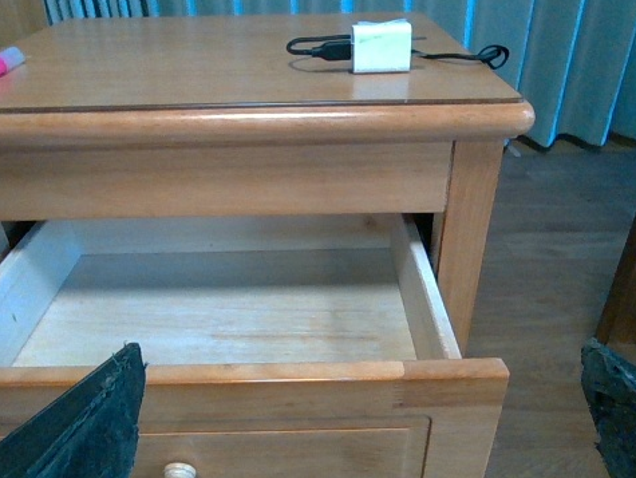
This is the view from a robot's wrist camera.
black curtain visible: No.
drawer position in the image: (216, 311)
point (229, 193) depth value (centimetres): 40.6
